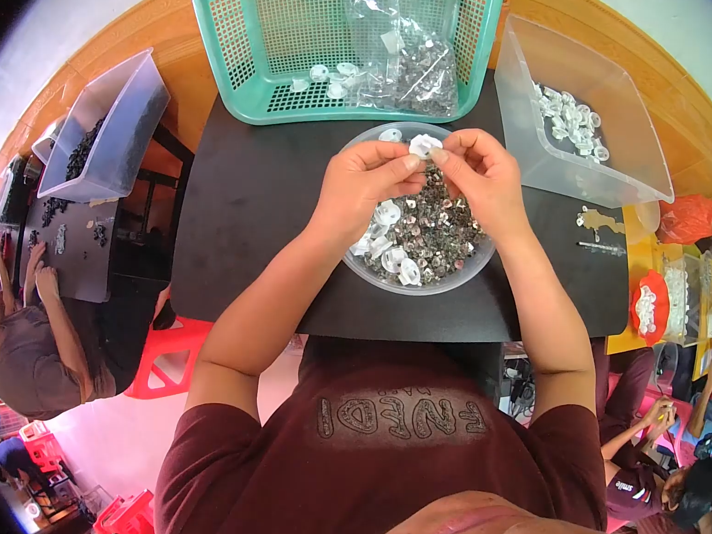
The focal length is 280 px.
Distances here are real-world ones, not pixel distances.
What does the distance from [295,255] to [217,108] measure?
1.237 ft

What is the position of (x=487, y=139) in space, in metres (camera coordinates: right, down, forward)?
(0.123, -0.124, 0.231)

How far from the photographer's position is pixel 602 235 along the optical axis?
35.1 cm

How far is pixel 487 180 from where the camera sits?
236 mm

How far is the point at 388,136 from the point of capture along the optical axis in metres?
0.355

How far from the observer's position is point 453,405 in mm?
266

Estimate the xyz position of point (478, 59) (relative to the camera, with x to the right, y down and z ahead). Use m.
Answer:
(0.158, -0.283, 0.278)

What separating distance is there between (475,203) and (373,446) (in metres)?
0.245

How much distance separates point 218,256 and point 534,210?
0.486 m

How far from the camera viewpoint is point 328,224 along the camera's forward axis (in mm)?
268

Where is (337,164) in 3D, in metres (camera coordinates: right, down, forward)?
(-0.019, -0.101, 0.267)

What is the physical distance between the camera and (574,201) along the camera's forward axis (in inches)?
14.20

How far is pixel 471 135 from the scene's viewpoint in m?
0.236

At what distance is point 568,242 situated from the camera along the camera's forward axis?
0.359 metres

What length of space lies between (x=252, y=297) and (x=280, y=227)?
0.414ft

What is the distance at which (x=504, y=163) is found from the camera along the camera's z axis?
9.18 inches
